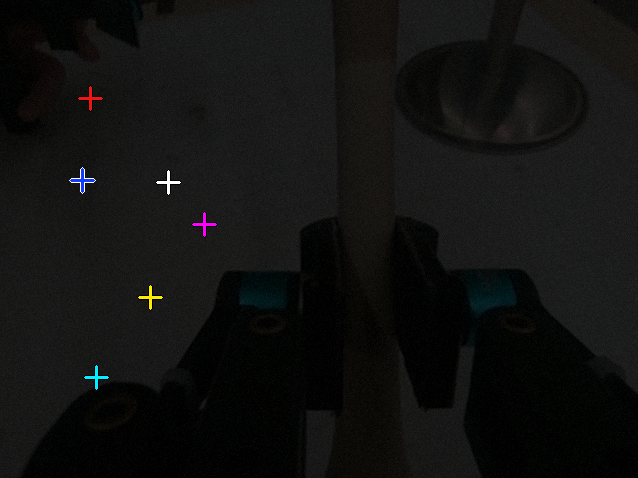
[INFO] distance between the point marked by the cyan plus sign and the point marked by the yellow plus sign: 5.0 centimetres
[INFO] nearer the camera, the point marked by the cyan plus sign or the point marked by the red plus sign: The point marked by the cyan plus sign
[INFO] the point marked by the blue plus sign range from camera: 32.0 centimetres
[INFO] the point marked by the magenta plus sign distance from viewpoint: 28.5 centimetres
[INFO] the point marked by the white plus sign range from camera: 31.1 centimetres
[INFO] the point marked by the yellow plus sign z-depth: 25.4 centimetres
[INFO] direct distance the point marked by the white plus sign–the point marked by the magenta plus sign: 5.2 centimetres
